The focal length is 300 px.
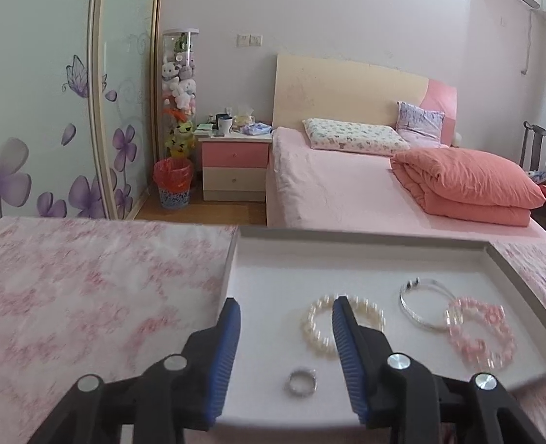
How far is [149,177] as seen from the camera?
2.06 meters

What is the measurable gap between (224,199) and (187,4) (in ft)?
4.84

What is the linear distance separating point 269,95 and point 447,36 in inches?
62.01

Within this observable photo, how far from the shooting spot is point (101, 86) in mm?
1161

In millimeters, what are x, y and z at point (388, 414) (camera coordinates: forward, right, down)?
(60, 29, 48)

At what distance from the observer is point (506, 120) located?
6.935ft

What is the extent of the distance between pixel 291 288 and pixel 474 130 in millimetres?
2766

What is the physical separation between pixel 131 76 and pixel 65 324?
1.78 meters

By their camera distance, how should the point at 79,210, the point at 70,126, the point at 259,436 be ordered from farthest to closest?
the point at 79,210 > the point at 70,126 > the point at 259,436

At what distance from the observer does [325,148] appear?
172.2 centimetres

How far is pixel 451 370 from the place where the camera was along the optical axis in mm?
195

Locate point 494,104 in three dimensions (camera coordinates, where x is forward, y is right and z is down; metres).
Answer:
(2.049, 2.020, -1.117)

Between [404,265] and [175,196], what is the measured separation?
5.763 ft

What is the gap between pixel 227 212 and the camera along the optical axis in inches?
75.50

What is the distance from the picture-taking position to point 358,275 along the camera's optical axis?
29.9cm

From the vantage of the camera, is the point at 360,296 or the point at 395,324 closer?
the point at 395,324

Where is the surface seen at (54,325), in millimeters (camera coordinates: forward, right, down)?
(206, -201, 91)

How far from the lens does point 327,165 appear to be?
1.50m

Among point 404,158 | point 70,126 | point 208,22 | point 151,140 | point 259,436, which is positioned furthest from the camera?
point 151,140

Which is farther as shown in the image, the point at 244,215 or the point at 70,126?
the point at 244,215

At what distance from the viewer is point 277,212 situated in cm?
133.4

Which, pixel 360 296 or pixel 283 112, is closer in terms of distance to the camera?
pixel 360 296

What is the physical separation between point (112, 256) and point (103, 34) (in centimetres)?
139.2
